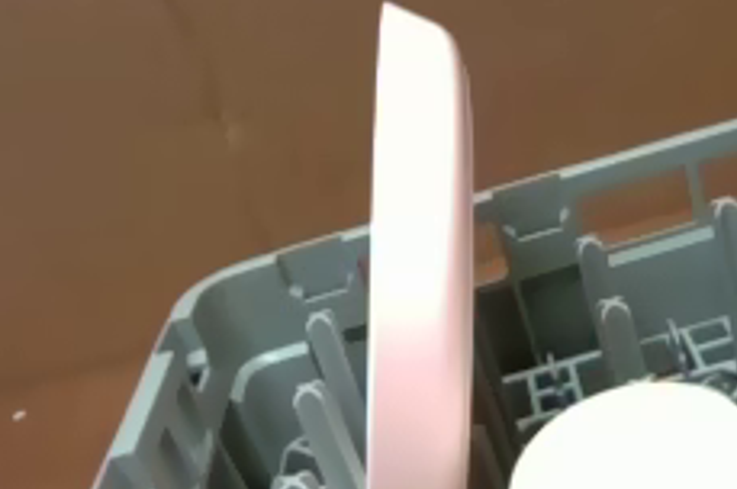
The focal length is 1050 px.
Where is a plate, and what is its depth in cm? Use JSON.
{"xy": [419, 281], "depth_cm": 22.7}
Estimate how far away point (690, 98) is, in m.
0.598
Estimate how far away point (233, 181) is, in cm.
60.7
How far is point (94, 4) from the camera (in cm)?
55.9
